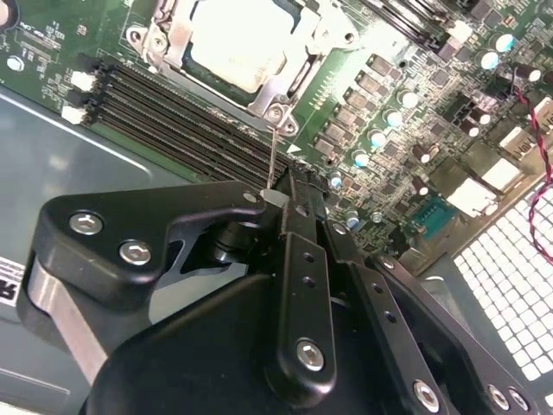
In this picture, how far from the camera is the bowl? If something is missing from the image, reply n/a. n/a
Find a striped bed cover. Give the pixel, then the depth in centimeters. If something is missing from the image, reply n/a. n/a
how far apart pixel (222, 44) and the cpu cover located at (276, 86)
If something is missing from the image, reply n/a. 3.4 cm
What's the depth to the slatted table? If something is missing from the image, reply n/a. n/a
